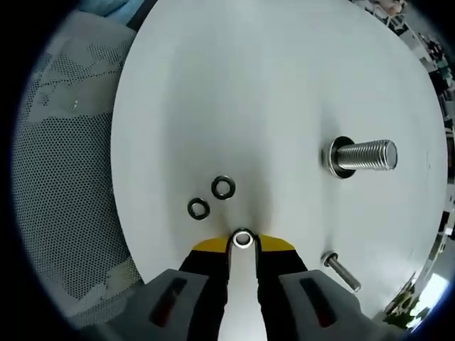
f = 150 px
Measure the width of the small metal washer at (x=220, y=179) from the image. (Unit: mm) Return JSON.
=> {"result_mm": 19}
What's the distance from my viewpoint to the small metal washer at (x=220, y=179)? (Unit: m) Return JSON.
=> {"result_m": 0.12}
